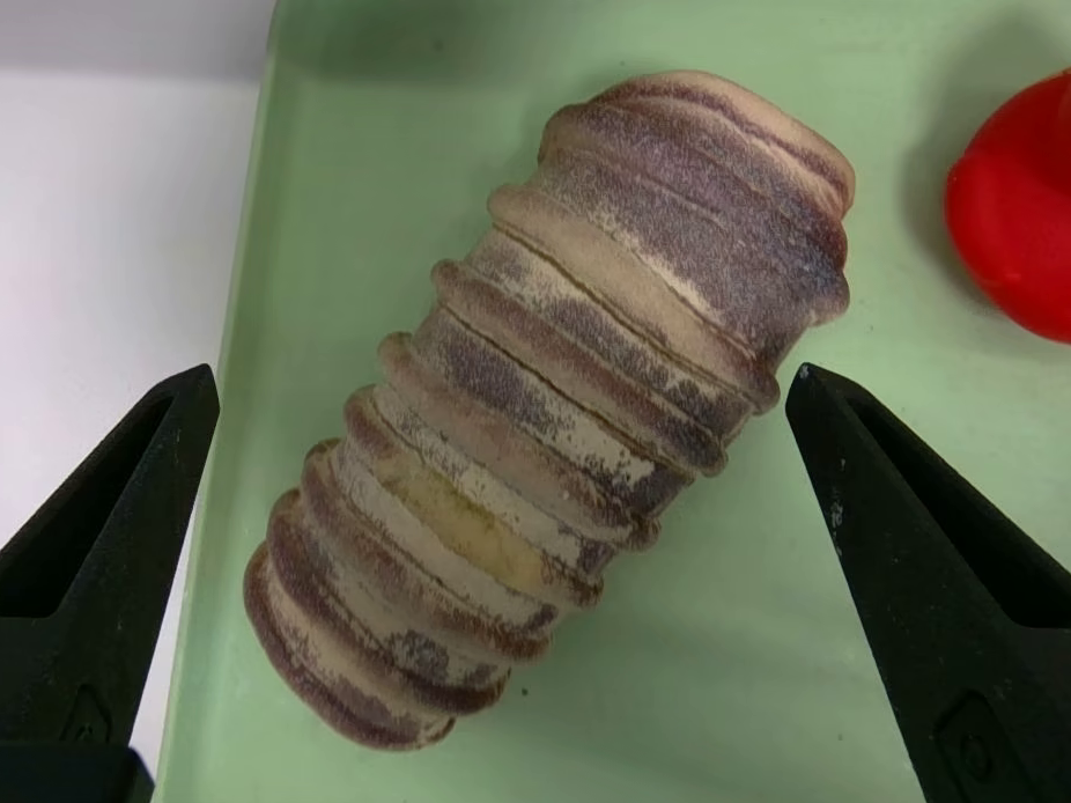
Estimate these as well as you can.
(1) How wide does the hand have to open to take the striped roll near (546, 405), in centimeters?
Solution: 6.0 cm.
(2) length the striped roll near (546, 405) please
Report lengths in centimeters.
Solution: 14.9 cm.
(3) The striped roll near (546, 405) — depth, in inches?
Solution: 5.4 in.
